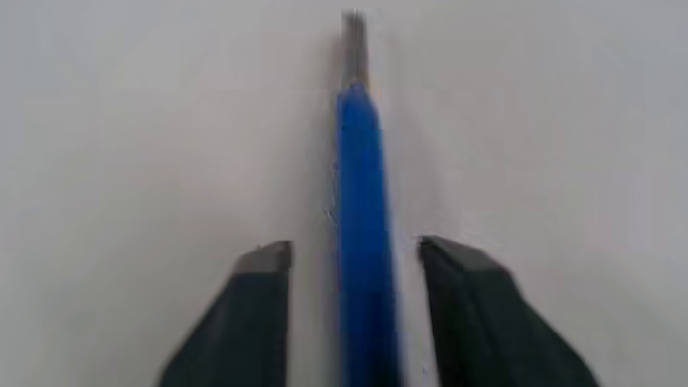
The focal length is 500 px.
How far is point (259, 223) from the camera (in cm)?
13.4
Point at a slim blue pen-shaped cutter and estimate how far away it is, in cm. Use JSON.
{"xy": [371, 348], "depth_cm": 9.6}
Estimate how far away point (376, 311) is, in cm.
10.0
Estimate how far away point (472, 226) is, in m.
0.12
